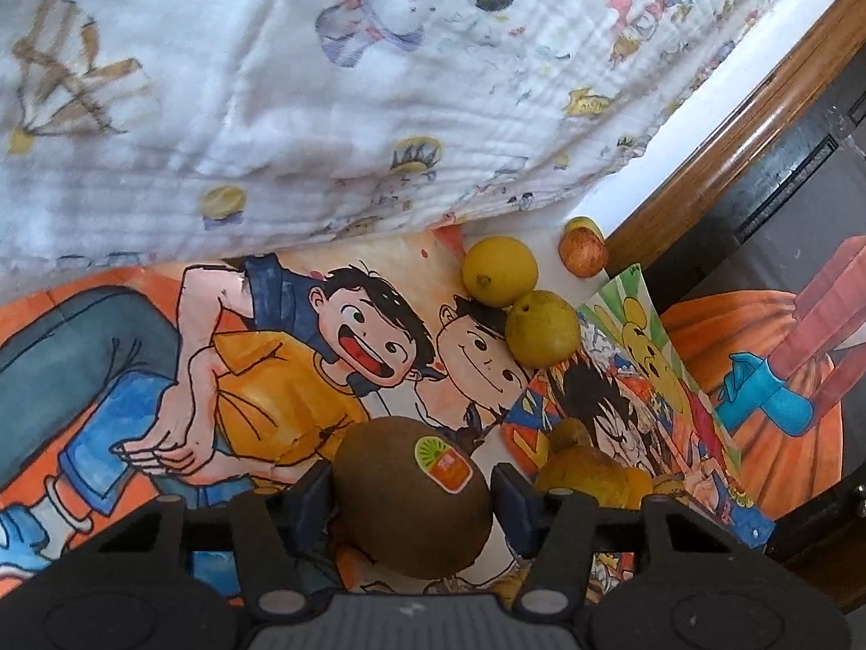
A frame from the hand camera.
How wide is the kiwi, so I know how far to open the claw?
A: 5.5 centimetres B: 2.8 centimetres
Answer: A
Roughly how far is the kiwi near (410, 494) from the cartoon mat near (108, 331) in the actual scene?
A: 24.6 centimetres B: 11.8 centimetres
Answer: B
